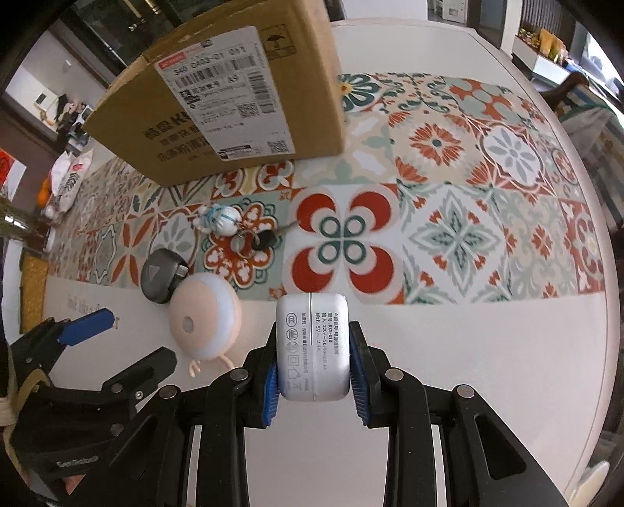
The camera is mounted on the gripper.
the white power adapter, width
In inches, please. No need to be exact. 1 inch
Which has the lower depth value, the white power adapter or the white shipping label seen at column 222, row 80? the white power adapter
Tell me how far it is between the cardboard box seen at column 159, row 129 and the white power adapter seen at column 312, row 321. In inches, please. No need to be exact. 8 inches
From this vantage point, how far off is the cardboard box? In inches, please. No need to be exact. 6 inches
